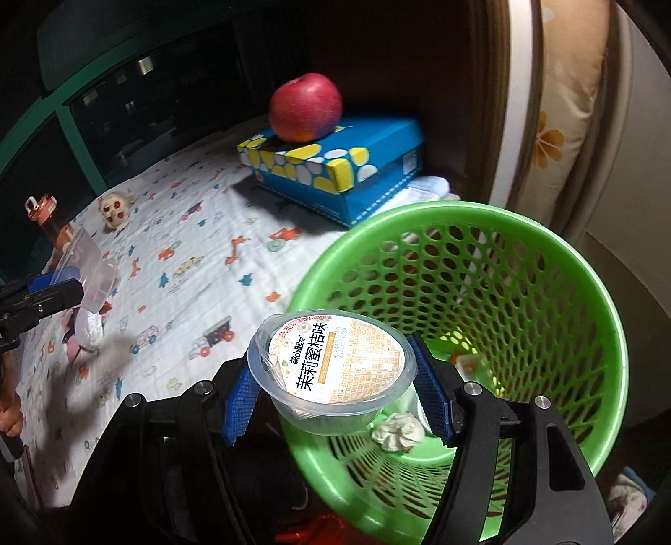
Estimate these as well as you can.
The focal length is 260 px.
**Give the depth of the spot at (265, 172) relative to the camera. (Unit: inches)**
roughly 13.5 in

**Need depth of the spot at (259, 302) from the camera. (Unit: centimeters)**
roughly 24.3 cm

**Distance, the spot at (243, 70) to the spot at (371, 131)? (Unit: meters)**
roughly 0.707 m

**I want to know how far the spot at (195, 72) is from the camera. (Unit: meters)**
roughly 0.526 m

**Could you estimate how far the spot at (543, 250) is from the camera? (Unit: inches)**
roughly 7.3 in

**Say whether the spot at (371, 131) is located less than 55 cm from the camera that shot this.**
yes

